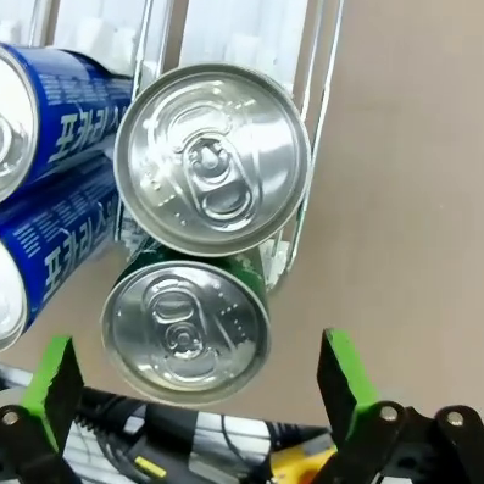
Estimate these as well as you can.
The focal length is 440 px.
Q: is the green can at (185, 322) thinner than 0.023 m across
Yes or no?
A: No
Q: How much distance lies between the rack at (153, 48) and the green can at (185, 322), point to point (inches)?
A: 6.5 in
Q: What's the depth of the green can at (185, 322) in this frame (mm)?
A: 123 mm
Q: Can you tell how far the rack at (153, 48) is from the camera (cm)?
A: 23.4 cm
